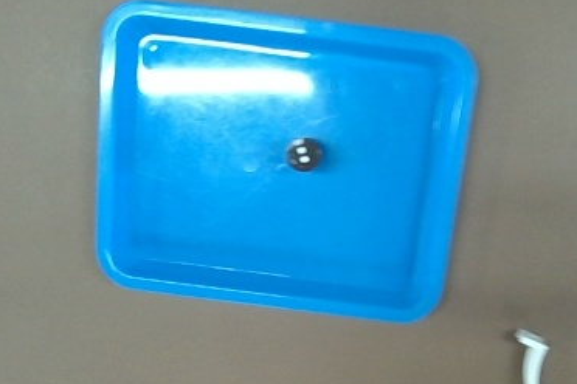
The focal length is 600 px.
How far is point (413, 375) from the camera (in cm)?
62.2
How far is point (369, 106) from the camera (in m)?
0.560
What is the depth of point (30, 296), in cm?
61.2
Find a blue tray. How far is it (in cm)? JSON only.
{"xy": [213, 211], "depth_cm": 58.7}
